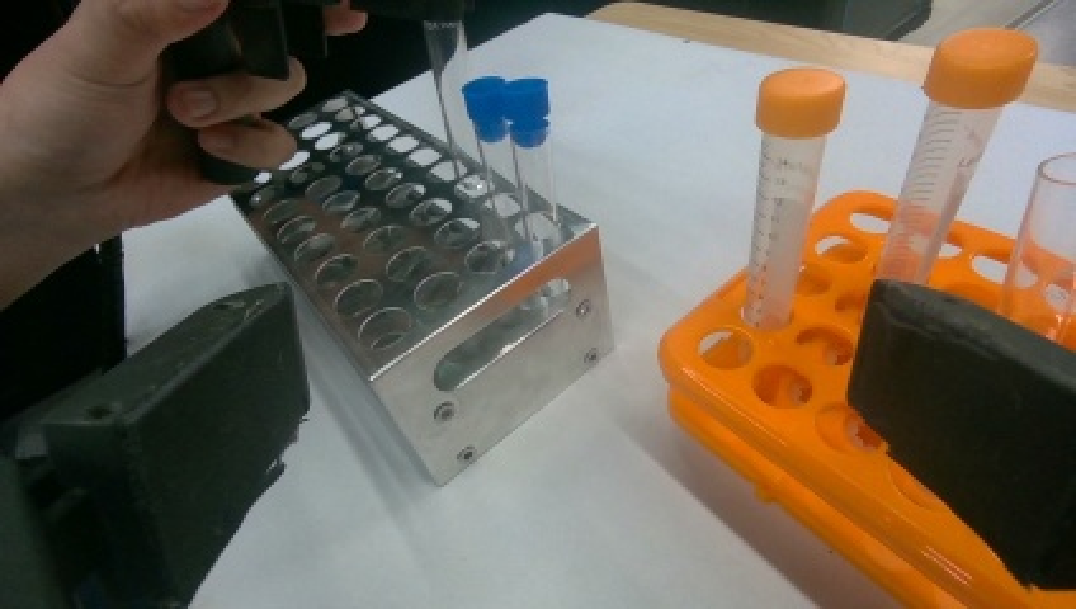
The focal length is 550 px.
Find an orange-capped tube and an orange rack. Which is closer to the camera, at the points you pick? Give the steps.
Orange-capped tube: at (800, 92), depth ≈ 13.7 cm
Orange rack: at (757, 381), depth ≈ 17.8 cm
Depths: 13.7 < 17.8
Closer: orange-capped tube
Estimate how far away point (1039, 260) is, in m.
0.13
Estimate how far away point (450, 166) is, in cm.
26.3
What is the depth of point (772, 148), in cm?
15.0
